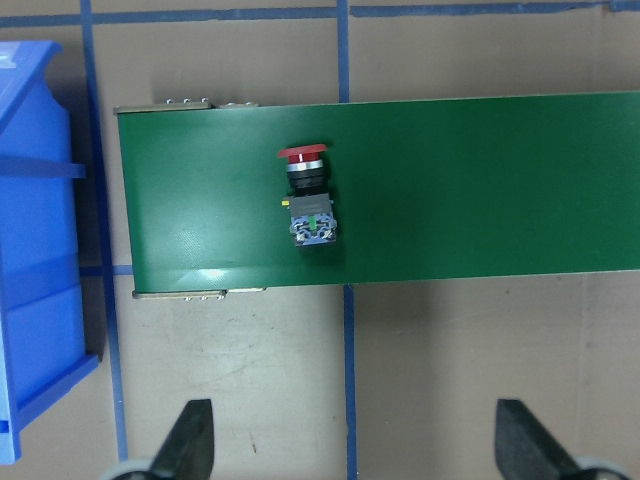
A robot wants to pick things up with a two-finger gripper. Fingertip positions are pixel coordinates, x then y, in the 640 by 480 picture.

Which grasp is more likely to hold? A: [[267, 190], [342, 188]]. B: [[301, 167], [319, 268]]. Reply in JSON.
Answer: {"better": "B", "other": "slips"}

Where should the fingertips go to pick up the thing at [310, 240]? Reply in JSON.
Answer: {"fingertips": [[277, 223], [348, 214]]}

